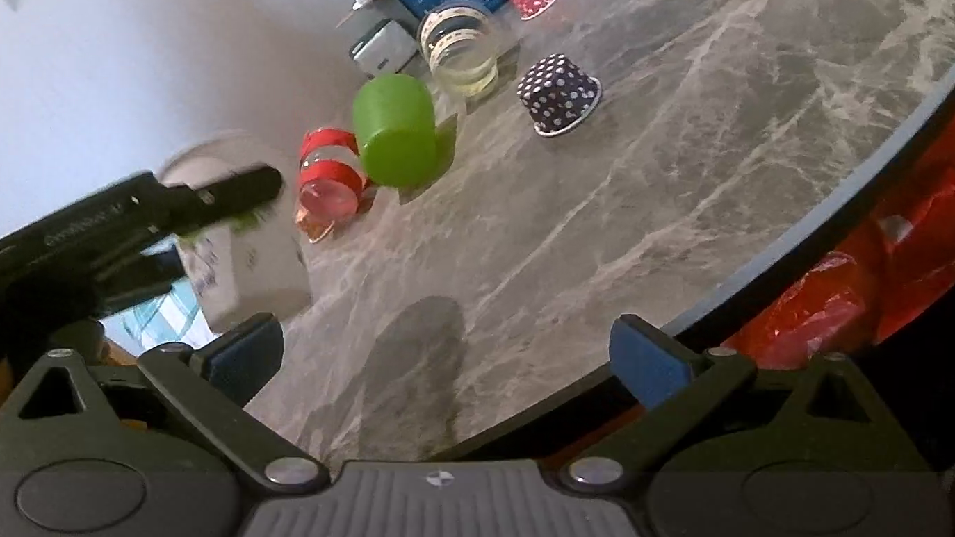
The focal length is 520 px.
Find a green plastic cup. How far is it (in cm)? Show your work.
Pixel: (393, 107)
Endpoints: (355, 133), (434, 128)
Apparent size = sqrt((434 - 355)**2 + (133 - 128)**2) = 79 px
True size ~ 6.1 cm
Distance from the camera = focal length * true size / apparent size = 520 * 6.1 / 79 = 40.2 cm
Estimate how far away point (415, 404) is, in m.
0.226
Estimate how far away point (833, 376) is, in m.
0.068
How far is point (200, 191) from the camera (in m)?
0.184
